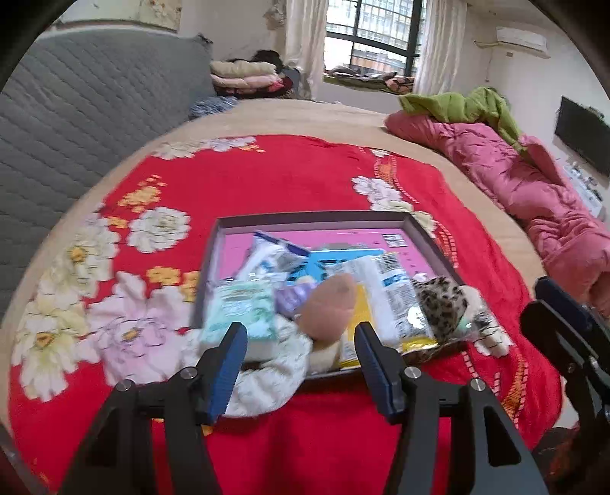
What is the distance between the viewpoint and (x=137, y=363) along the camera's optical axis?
6.40 inches

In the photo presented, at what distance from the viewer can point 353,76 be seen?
80.77 inches

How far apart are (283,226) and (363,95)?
2.804m

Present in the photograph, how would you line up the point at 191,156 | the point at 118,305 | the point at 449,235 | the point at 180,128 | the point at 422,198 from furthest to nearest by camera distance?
1. the point at 180,128
2. the point at 191,156
3. the point at 422,198
4. the point at 449,235
5. the point at 118,305

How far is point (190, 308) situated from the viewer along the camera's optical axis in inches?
8.94

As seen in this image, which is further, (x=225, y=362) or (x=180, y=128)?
(x=180, y=128)

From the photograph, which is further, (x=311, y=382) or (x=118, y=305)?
(x=118, y=305)

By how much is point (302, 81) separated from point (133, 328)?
8.779ft

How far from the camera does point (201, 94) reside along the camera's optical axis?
1059 mm

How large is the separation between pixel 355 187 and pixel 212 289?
0.341m

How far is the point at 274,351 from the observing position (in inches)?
6.04

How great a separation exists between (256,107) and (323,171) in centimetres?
96.5

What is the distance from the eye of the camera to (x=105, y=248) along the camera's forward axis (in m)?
0.255

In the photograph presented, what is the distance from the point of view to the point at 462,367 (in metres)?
0.200

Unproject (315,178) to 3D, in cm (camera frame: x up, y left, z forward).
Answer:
(17.7, -2.5, 44.9)

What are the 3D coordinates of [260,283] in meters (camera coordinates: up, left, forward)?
(-0.015, 0.036, 0.196)

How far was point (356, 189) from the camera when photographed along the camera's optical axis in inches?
17.27

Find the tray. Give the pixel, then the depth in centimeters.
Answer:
(313, 223), 33.7 centimeters
